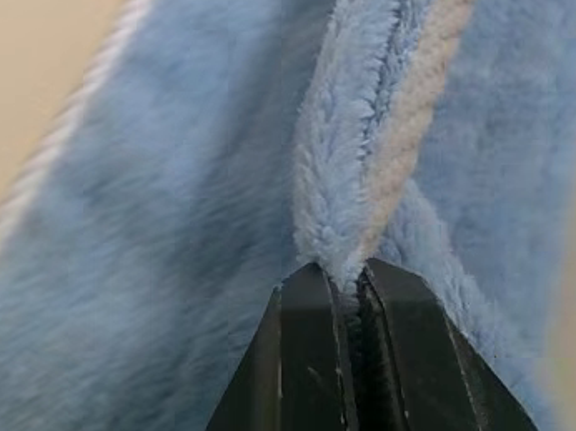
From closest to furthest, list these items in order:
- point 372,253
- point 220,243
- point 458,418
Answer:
1. point 458,418
2. point 372,253
3. point 220,243

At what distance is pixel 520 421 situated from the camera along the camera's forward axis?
0.07 meters

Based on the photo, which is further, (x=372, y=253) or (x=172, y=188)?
(x=172, y=188)

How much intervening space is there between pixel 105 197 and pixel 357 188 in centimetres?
5.4

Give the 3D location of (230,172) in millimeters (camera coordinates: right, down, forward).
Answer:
(-11, -8, 125)

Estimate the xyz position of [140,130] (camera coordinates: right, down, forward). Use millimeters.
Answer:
(-30, -17, 134)

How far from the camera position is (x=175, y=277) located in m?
0.11

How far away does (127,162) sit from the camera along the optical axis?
0.13m

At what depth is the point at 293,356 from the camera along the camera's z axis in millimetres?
69

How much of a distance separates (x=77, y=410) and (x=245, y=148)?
0.187 ft

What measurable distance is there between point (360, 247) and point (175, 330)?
37 mm

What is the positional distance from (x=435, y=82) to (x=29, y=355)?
0.256ft

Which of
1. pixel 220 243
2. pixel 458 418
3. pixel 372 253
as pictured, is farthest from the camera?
pixel 220 243

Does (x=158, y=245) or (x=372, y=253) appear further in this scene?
(x=158, y=245)

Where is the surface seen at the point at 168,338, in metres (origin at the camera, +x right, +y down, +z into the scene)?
(-0.019, 0.020, 0.107)

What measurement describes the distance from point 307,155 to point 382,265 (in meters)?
0.02

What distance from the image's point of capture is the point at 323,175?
0.09m

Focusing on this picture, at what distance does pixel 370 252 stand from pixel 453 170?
38 mm

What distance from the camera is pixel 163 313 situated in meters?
0.11

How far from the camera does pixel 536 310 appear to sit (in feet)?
0.39

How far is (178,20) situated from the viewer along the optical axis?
15.6cm

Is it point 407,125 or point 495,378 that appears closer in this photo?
point 495,378

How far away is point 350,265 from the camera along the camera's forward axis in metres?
0.09
